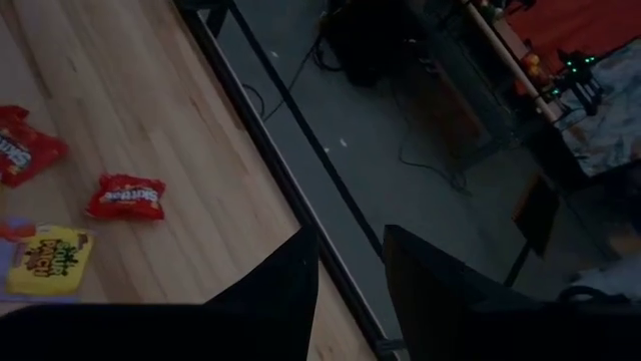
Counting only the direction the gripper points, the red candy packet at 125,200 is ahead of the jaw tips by 256 mm.
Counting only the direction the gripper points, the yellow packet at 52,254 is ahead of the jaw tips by 185 mm.
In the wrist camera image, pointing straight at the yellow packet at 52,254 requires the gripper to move down.
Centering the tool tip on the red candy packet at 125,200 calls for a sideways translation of 246 mm left.
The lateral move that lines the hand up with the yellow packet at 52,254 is 287 mm left.
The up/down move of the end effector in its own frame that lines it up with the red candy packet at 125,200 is 99 mm down.
